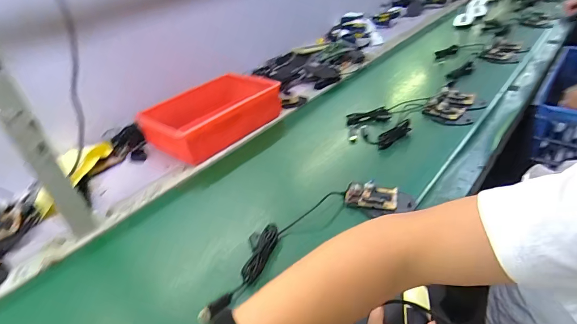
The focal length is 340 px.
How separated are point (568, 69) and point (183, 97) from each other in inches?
43.36

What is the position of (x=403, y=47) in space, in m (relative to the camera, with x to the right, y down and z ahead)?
(0.385, -0.381, 1.153)

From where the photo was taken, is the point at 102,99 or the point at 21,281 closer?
the point at 21,281

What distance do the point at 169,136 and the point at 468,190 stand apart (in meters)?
0.563

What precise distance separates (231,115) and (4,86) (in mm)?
379

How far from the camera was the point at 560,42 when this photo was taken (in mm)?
994

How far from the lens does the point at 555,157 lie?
34.31 inches

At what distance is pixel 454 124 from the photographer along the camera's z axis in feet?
2.373

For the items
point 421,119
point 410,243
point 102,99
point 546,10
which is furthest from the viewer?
point 102,99

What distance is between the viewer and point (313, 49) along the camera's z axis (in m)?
1.166

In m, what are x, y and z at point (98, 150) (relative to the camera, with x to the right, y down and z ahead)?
(-0.404, -0.025, 0.732)

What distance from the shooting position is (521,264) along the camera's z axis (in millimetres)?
246

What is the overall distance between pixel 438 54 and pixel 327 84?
13.73 inches

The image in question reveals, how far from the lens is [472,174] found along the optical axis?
0.598 m

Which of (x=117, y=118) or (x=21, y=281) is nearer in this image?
(x=21, y=281)

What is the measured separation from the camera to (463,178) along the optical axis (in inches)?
23.49

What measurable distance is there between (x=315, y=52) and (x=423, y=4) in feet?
2.158

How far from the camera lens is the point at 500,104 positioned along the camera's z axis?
2.511ft

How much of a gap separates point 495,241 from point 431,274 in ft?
0.193

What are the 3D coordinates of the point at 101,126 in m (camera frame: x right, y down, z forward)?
(-0.867, -0.165, 1.597)

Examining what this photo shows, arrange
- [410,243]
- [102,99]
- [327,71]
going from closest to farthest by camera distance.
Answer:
[410,243] → [327,71] → [102,99]

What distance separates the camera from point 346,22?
1.269 metres

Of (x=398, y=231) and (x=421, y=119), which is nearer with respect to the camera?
(x=398, y=231)
